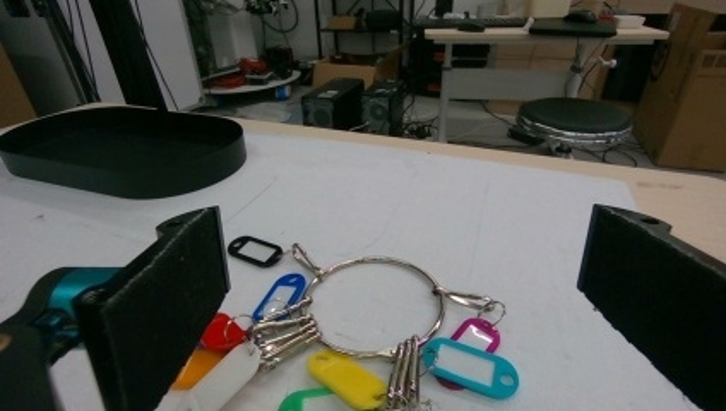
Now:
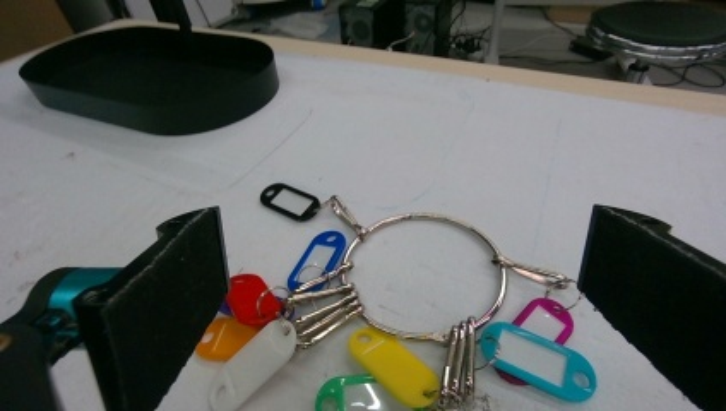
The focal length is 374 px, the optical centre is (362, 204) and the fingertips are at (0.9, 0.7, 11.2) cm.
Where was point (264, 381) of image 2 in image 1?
[230, 397]
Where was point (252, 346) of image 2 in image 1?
[219, 368]
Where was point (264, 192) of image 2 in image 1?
[231, 244]
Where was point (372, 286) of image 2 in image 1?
[329, 317]
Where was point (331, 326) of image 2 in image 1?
[292, 349]
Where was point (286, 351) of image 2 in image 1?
[251, 369]
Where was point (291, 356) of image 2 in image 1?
[255, 373]
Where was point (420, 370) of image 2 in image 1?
[370, 381]
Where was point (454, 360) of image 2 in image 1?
[400, 369]
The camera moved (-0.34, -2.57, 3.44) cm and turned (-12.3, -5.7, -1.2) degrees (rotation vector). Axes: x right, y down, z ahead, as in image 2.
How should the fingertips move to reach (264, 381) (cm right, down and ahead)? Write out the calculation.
Same point in image 1: (230, 397)
Lens distortion: small
Without the rotation = (230, 397) rotated by (12.3, 5.7, 1.2) degrees = (276, 298)
Parallax in y = 298 - 381 = -83 px
Pixels from centre = 298 - 204 = 94 px
Depth = (focal length * move down - pixels from centre * move ahead) / parallax = (374 * (-2.57) - 94 * 3.44) / (-83) = (-961.18 - 323.36) / (-83) = -1284.54 / (-83) = 15.5 cm
Right of the camera = (x - centre x) * depth / focal length = (264 - 362) * 15.5 / 374 = -4.1 cm
Down from the camera = (y - centre y) * depth / focal length = (381 - 204) * 15.5 / 374 = 7.3 cm
From the fingertips = (right, down, depth) - fingertips = (-4.1, 7.3, 15.5) - (0.9, 0.7, 11.2) = (-5.0, 6.6, 4.3) cm
Between the fingers? no
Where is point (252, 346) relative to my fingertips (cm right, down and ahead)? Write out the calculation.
Same point in image 1: (219, 368)
Lens distortion: small
Without the rotation = (219, 368) rotated by (12.3, 5.7, 1.2) degrees = (266, 273)
Parallax in y = 273 - 346 = -73 px
Pixels from centre = 273 - 204 = 69 px
Depth = (focal length * move down - pixels from centre * move ahead) / parallax = (374 * (-2.57) - 69 * 3.44) / (-73) = (-961.18 - 237.36) / (-73) = -1198.54 / (-73) = 16.4 cm
Right of the camera = (x - centre x) * depth / focal length = (252 - 362) * 16.4 / 374 = -4.8 cm
Down from the camera = (y - centre y) * depth / focal length = (346 - 204) * 16.4 / 374 = 6.2 cm
From the fingertips = (right, down, depth) - fingertips = (-4.8, 6.2, 16.4) - (0.9, 0.7, 11.2) = (-5.7, 5.5, 5.2) cm
Between the fingers? no
